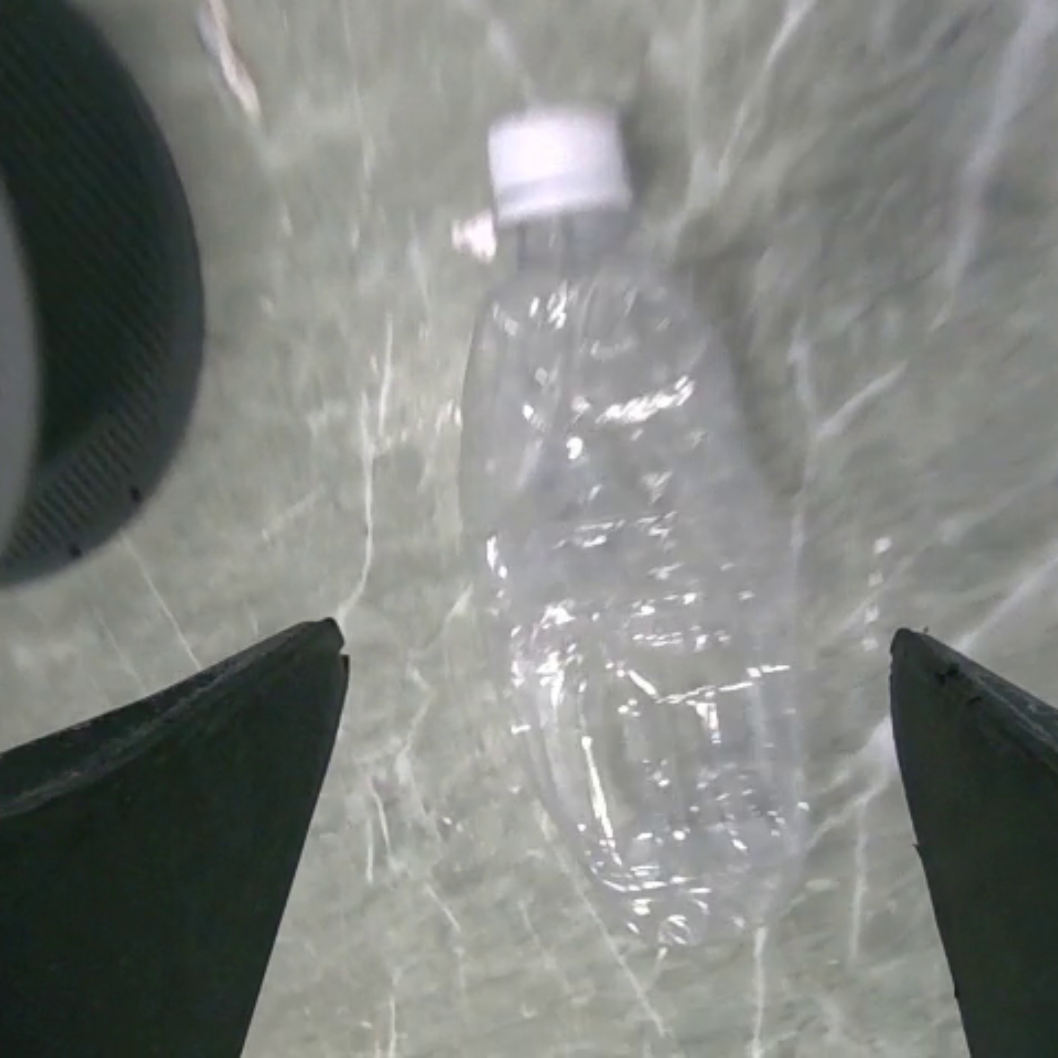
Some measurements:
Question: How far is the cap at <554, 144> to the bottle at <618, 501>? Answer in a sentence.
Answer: They're about 4 inches apart.

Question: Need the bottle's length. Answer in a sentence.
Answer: I make the bottle about 10 inches.

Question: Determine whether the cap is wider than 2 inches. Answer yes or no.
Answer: No

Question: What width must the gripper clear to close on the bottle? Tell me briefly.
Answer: Somewhere near 4 inches.

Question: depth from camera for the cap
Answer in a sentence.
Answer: It's 9 inches away.

